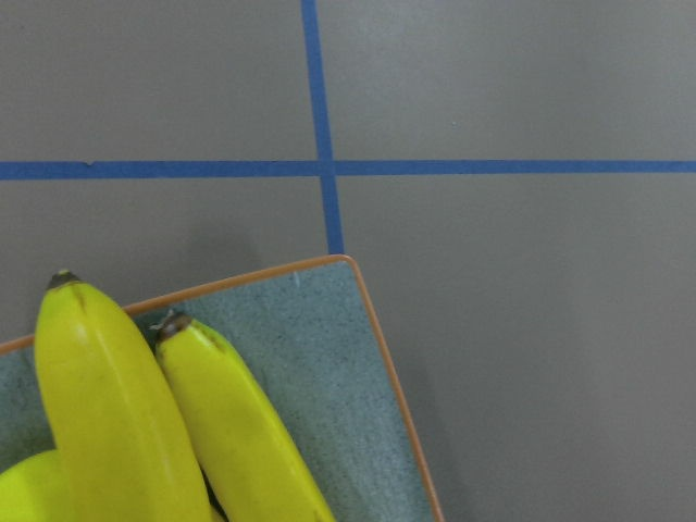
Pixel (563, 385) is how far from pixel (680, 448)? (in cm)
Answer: About 11 cm
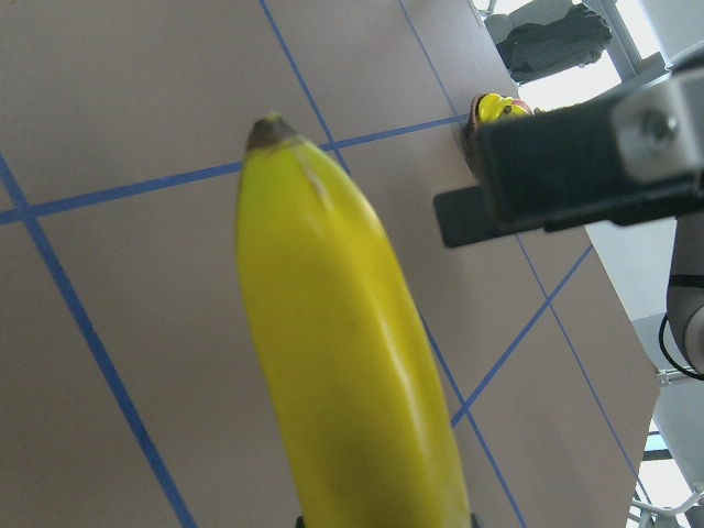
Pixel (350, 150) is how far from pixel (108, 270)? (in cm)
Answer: About 39 cm
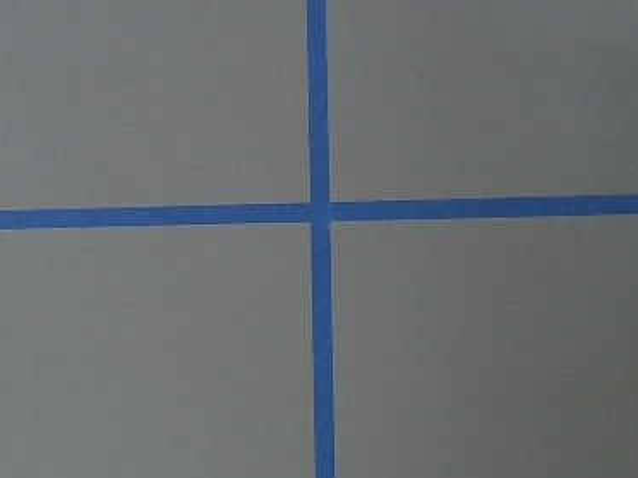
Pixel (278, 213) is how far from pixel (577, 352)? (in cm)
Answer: About 16 cm
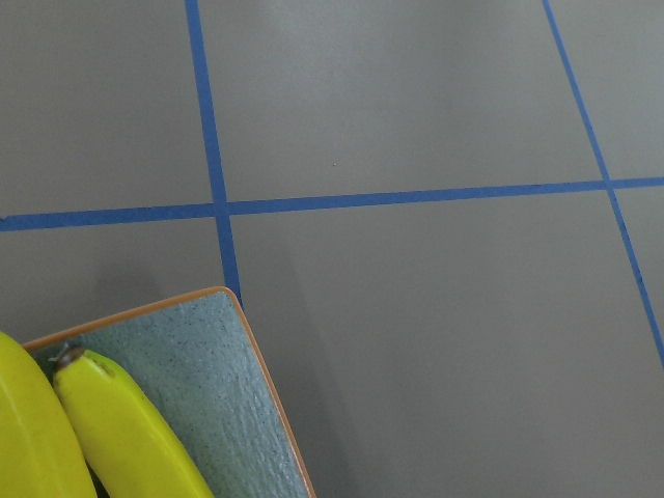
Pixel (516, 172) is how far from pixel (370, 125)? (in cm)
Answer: About 15 cm
